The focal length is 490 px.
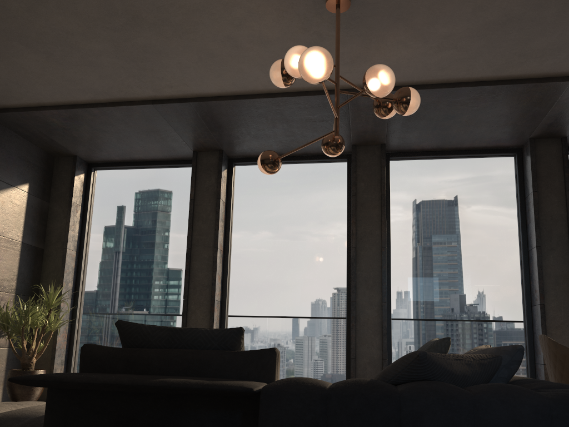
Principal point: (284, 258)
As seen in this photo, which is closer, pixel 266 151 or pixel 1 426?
pixel 1 426

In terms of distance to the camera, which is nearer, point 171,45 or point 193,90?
point 171,45

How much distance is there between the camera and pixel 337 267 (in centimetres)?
572

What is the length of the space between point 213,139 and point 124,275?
2036 mm

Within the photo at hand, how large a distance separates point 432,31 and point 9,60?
3524mm

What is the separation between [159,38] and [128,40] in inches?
10.3

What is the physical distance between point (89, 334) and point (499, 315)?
4.81 meters

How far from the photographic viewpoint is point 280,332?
18.7 ft

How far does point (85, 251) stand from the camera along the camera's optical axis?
6.27m

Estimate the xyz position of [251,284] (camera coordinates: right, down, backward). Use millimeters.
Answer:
(-387, 314, -5842)

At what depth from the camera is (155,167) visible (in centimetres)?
633

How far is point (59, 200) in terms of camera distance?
243 inches

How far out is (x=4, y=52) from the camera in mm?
4111

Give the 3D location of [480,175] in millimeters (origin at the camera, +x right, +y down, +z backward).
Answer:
(2256, -948, -5637)

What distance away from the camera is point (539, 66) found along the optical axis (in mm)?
4094

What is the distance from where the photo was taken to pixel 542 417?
1365 millimetres

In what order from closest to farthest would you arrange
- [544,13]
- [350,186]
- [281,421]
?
[281,421] → [544,13] → [350,186]

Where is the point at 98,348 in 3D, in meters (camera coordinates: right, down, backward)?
(-0.72, 0.35, -1.89)

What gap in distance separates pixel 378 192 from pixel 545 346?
2.67 m

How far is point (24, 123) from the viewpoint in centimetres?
534

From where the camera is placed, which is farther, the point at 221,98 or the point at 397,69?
the point at 221,98

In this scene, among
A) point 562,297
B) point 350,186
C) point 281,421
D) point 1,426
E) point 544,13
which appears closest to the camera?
point 281,421

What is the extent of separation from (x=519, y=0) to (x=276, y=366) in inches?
122
